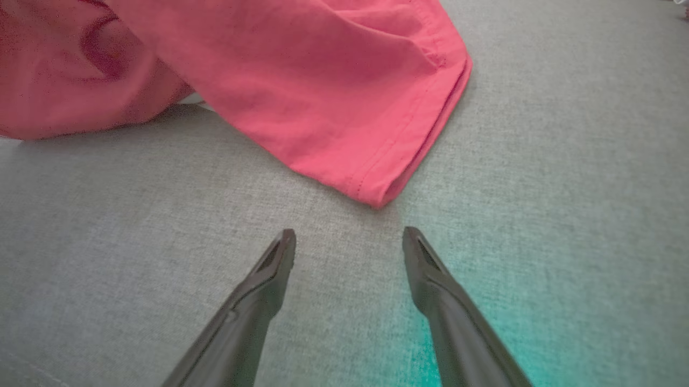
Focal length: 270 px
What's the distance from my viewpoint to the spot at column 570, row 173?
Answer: 11.3 centimeters
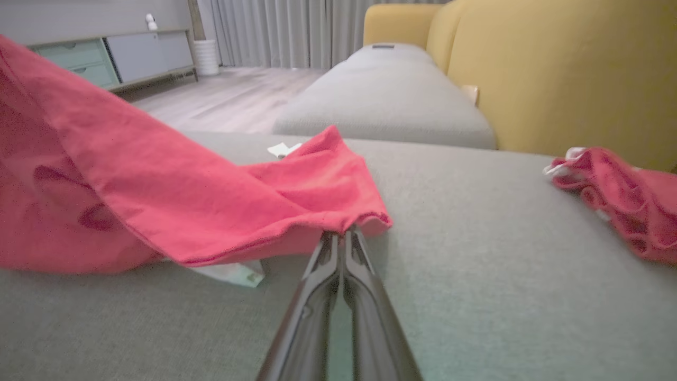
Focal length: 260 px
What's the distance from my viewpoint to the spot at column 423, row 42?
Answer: 238.1 centimeters
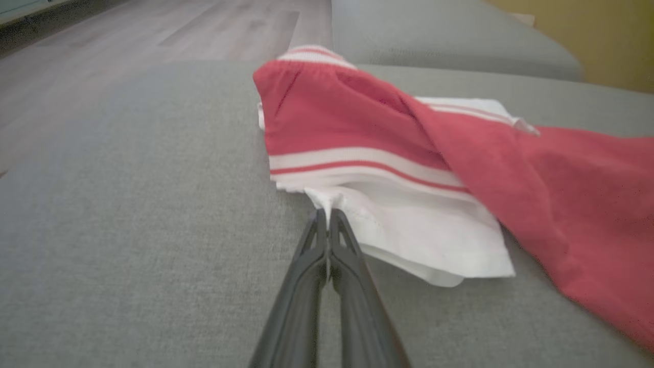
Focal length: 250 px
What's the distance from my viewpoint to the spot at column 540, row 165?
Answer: 14.5 centimeters
